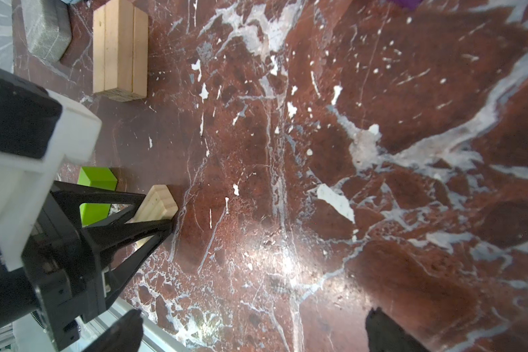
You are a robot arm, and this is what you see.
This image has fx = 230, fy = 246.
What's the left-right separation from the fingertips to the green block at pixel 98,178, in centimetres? left 17.3 cm
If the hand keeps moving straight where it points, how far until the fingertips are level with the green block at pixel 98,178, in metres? 0.179 m
